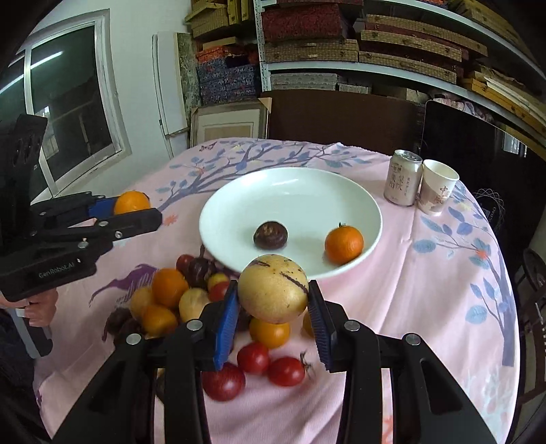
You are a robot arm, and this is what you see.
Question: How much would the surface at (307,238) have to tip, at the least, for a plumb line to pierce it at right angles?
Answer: Approximately 1°

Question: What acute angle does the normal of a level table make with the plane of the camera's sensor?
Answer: Approximately 39°

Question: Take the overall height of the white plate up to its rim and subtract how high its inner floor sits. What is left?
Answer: Approximately 32 millimetres

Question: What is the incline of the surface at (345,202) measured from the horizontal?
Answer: Approximately 28°

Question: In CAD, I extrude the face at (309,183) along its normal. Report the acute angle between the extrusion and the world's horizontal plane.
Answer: Approximately 62°

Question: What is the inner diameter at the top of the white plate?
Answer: Approximately 248 millimetres

